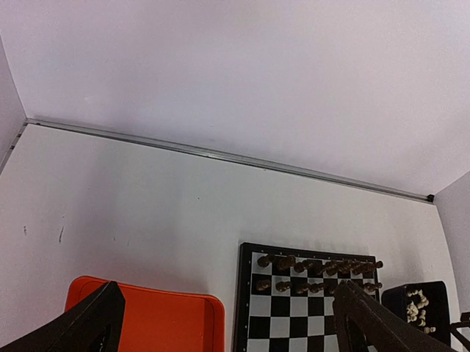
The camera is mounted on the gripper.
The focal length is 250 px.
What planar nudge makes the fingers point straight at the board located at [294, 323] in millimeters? 97mm to the right and 247mm down
